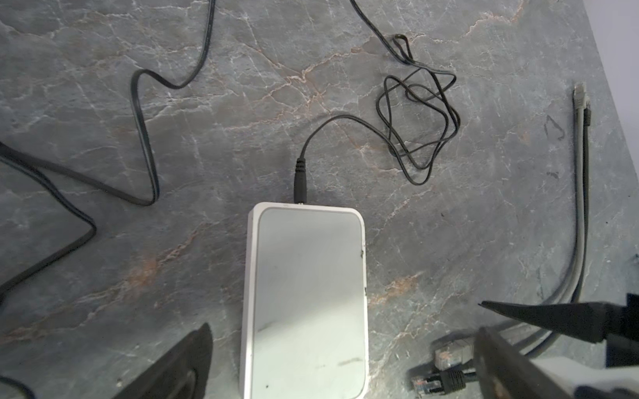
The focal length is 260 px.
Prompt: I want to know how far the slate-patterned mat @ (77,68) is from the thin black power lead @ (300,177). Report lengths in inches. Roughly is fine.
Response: 5

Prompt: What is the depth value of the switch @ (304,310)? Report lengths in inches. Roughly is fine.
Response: 6

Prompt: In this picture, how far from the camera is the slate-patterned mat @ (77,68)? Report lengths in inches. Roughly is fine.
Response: 6

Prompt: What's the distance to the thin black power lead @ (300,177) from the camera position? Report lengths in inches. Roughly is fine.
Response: 6

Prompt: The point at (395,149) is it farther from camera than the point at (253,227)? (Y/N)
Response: Y

